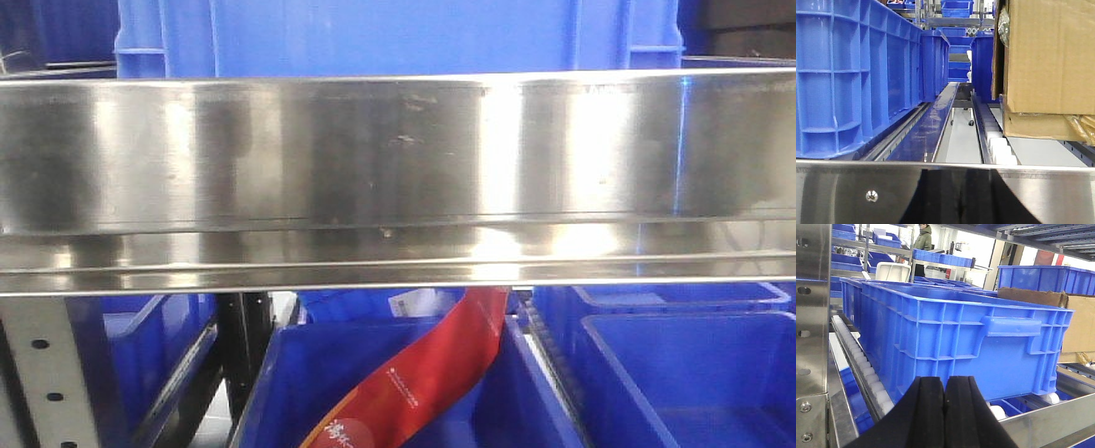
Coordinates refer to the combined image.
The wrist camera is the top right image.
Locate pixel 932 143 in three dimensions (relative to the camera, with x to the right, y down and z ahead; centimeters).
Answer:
(-1.3, 3.1, 28.6)

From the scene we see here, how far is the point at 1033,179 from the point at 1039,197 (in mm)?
23

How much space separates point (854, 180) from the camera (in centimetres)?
21.9

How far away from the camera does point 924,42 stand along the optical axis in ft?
2.22

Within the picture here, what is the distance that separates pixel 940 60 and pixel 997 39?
406mm

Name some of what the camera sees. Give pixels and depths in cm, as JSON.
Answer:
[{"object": "cardboard box", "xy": [1070, 56], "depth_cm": 35.7}, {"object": "roller lane", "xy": [994, 139], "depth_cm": 38.3}, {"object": "blue crate", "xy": [836, 68], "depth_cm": 28.0}, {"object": "steel rail", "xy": [841, 203], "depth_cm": 22.7}]

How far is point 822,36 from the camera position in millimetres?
267

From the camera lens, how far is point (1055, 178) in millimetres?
205

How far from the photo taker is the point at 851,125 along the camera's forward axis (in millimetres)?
301

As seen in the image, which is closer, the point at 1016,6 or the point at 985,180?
the point at 985,180

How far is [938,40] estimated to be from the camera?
0.71 meters

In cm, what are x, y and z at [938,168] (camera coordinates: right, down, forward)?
(-0.6, 4.5, 23.0)

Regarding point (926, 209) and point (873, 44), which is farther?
point (873, 44)

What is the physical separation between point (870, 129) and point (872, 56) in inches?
3.47

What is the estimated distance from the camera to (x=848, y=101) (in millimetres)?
302

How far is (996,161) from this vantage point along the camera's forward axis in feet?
1.03

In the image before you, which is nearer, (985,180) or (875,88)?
(985,180)

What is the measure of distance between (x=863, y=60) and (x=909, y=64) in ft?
0.78
